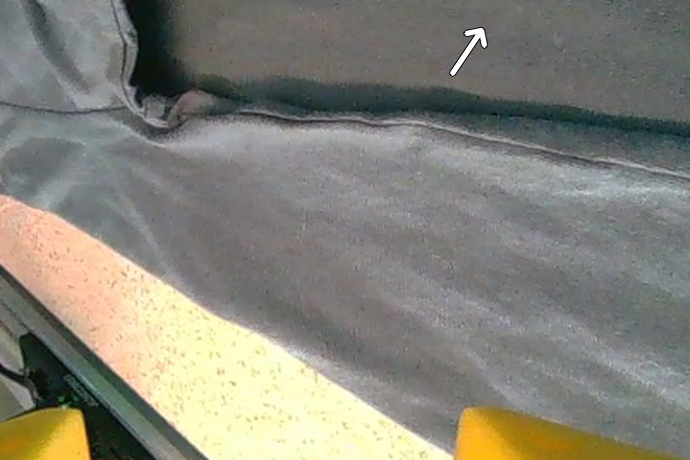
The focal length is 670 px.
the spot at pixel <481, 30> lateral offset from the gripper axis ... right 5.5 centimeters
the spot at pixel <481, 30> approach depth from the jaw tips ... 10.5 centimeters
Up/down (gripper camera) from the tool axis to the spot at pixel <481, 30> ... up
